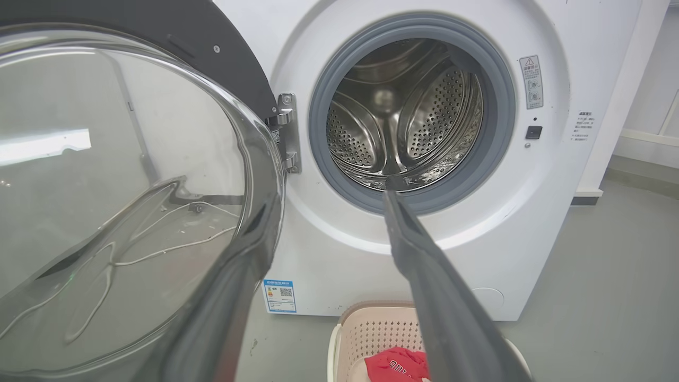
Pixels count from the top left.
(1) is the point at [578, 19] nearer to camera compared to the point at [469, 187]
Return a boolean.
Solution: True
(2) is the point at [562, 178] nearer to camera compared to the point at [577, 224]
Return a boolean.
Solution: True
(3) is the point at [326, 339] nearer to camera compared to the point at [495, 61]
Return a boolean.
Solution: False
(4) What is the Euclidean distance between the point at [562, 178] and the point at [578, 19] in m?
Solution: Just about 0.242m.
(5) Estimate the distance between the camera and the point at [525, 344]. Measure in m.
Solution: About 0.580m from the camera.
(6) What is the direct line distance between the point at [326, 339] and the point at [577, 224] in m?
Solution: Looks like 1.036m.
